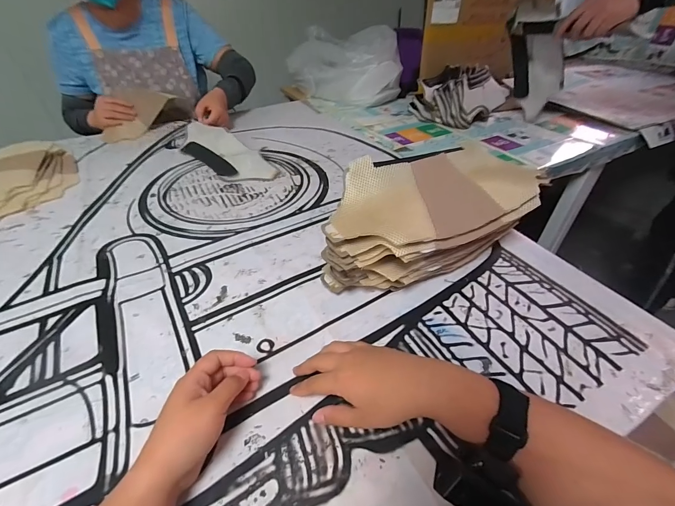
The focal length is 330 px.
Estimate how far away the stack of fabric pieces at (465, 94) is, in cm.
108.9
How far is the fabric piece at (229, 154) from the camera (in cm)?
81.2
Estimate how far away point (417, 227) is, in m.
0.406
